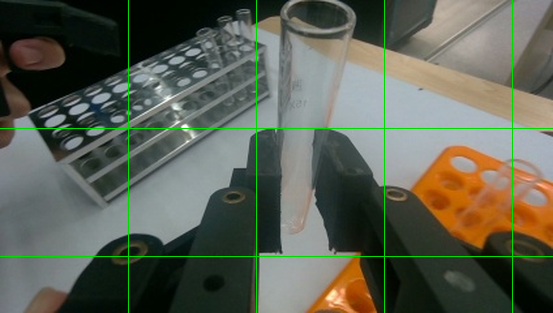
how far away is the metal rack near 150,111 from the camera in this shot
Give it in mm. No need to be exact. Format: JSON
{"answer_mm": 273}
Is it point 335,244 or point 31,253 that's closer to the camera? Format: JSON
{"answer": "point 335,244"}
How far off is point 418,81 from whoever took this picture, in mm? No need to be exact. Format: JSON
{"answer_mm": 414}
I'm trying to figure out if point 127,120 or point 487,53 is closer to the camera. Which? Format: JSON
{"answer": "point 127,120"}
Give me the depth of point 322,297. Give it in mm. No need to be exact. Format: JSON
{"answer_mm": 165}
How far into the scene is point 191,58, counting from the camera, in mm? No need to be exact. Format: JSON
{"answer_mm": 333}
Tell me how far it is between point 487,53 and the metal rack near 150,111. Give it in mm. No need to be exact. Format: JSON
{"answer_mm": 2049}
